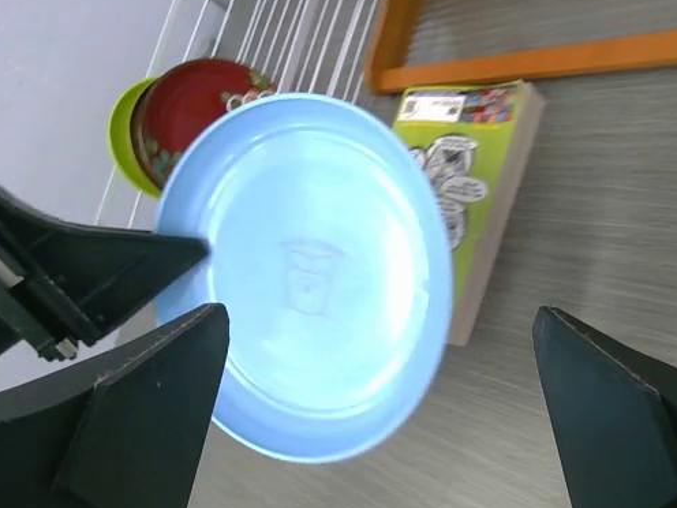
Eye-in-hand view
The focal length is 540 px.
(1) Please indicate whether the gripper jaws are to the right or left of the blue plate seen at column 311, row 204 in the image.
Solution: right
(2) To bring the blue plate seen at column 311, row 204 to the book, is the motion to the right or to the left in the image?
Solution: right
